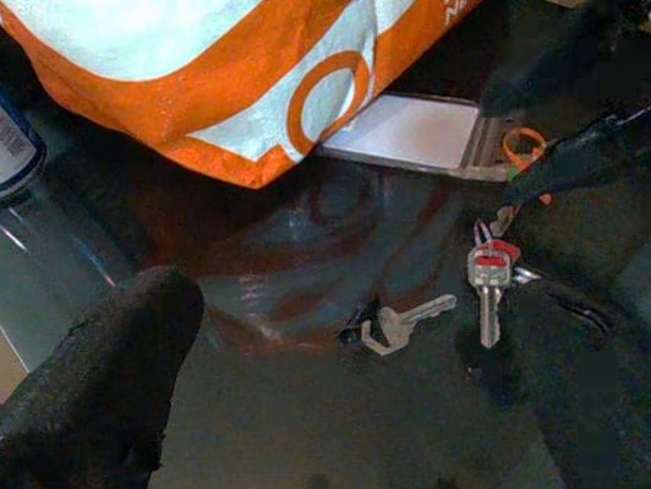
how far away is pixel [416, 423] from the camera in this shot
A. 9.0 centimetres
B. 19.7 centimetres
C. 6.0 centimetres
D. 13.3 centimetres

B

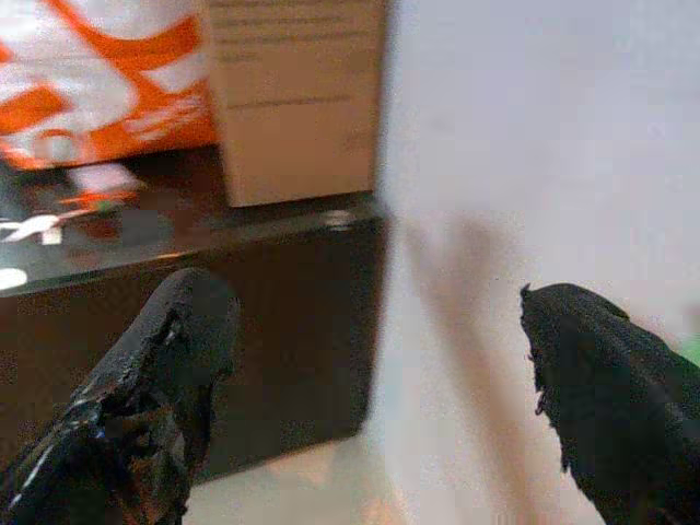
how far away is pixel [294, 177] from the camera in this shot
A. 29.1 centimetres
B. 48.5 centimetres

B

